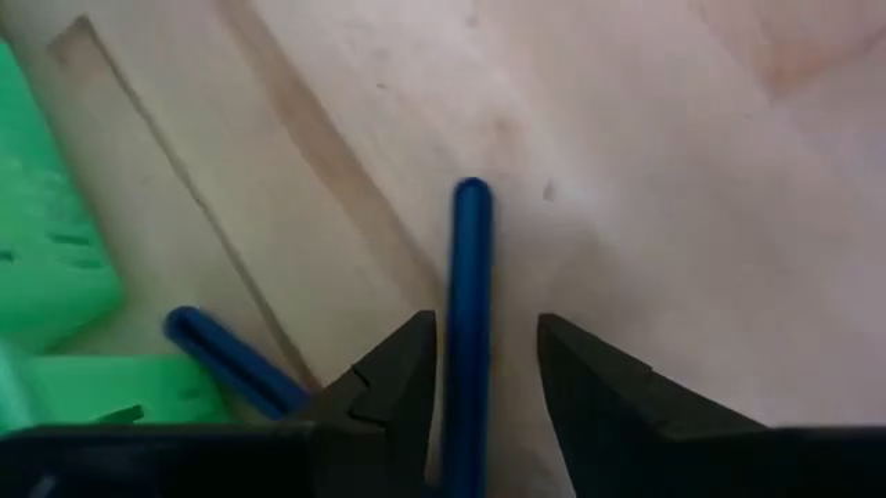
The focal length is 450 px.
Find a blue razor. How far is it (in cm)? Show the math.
Pixel: (468, 332)
Endpoints: (446, 337), (490, 338)
Size in the image = sqrt((490 - 446)^2 + (338 - 337)^2) = 44 px
Real size ≈ 1.0 cm
Distance = focal length * real size / size in the image = 450 * 1.0 / 44 = 10.2 cm
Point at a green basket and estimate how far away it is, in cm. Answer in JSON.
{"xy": [50, 277], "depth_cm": 10.0}
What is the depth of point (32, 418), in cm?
6.8
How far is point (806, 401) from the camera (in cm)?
9.9
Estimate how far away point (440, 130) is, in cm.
11.5
